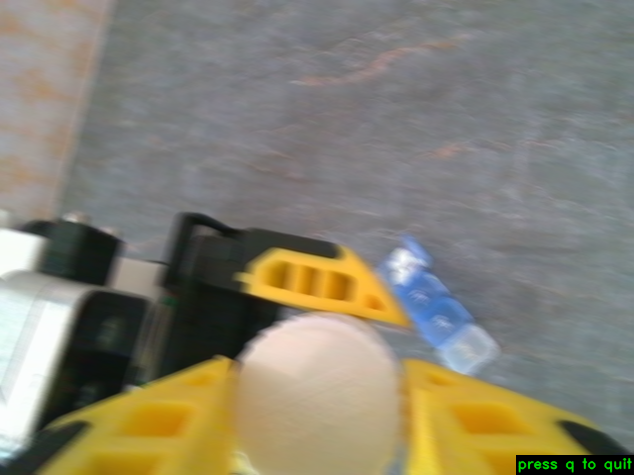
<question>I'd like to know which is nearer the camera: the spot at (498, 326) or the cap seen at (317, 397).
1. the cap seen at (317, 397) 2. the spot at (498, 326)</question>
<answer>1. the cap seen at (317, 397)</answer>
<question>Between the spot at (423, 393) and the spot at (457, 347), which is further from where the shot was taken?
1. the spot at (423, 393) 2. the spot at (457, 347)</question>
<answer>2. the spot at (457, 347)</answer>
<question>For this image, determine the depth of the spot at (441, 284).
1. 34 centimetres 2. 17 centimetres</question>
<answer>1. 34 centimetres</answer>
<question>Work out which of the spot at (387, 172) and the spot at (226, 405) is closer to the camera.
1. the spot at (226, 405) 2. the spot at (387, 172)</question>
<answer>1. the spot at (226, 405)</answer>
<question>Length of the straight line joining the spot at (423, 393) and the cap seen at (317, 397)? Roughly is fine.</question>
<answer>2 centimetres.</answer>
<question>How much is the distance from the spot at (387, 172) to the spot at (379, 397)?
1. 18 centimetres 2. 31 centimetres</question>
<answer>2. 31 centimetres</answer>
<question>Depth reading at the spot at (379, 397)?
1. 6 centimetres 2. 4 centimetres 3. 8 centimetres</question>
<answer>3. 8 centimetres</answer>
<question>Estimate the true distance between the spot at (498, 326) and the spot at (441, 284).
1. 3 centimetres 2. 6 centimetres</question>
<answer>2. 6 centimetres</answer>
